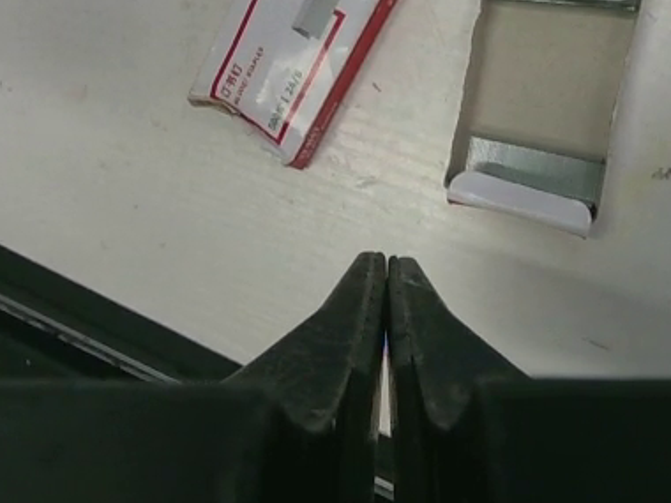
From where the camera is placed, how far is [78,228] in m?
0.25

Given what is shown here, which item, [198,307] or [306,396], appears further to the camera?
[198,307]

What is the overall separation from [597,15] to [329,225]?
0.10 metres

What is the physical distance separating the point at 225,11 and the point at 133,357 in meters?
0.13

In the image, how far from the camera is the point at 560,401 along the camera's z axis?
0.110ft

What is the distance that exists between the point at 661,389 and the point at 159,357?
0.23 metres

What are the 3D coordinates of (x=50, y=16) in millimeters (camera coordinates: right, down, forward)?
(-95, -78, 232)

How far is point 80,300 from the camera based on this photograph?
263 mm

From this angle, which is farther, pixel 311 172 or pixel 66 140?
pixel 66 140

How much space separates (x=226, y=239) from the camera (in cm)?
22.7

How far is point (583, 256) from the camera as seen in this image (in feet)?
0.60

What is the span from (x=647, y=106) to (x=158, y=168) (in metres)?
0.15

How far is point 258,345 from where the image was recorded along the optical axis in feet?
0.77

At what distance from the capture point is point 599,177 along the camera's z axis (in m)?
0.17

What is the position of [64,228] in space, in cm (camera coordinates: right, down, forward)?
(-9.5, -0.9, 25.4)

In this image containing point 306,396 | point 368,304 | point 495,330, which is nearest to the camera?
point 306,396

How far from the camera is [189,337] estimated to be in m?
0.24

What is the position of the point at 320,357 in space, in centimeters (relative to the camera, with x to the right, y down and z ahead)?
(-0.2, 1.3, 9.1)

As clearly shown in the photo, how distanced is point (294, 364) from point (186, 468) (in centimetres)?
5.5

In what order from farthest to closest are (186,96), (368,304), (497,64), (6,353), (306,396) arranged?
(6,353) → (186,96) → (497,64) → (368,304) → (306,396)

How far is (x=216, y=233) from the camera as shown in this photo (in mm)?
228

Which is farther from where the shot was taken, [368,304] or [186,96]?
[186,96]

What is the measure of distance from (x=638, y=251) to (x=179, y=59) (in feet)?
0.48
